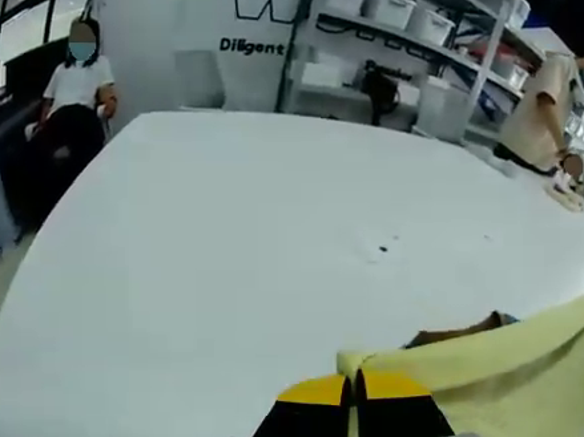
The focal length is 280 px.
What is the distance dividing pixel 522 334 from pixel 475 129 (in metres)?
2.653

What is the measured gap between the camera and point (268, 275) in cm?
27.9

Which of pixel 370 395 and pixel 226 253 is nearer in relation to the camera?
pixel 370 395

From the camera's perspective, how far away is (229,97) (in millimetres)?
2197

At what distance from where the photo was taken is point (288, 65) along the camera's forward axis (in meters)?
2.109

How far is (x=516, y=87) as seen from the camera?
6.121 feet

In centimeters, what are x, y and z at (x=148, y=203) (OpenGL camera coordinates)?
(-19.9, 2.4, -35.3)

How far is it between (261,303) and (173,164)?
0.323 metres

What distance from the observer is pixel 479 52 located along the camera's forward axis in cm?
183.9

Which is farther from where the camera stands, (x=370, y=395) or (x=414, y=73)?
(x=414, y=73)

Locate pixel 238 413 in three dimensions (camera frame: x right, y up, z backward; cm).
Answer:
(-4.5, -13.3, -16.2)

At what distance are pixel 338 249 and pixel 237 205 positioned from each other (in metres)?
0.147

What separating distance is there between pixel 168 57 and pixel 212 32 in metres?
0.389

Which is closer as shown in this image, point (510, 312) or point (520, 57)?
point (510, 312)

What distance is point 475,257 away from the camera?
35.1 cm

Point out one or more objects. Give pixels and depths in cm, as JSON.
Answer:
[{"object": "white table", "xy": [209, 233], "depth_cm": 32.1}, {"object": "brown collar", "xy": [448, 332], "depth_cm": 22.7}]

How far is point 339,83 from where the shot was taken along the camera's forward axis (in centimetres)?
180.3

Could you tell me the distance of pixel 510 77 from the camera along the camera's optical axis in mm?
1837
